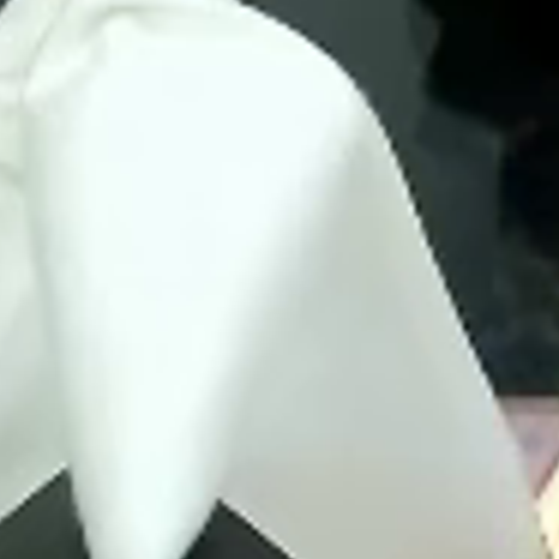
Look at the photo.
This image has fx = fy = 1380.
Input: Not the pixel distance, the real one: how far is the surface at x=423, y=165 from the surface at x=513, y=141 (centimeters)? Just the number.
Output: 3.9
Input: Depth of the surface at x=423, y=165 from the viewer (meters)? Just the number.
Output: 0.593
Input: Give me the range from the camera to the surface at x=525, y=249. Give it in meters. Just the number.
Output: 0.556
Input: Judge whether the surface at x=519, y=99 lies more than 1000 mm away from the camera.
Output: No
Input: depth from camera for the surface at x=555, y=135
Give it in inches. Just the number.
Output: 23.5
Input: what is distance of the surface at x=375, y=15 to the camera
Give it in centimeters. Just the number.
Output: 65.8
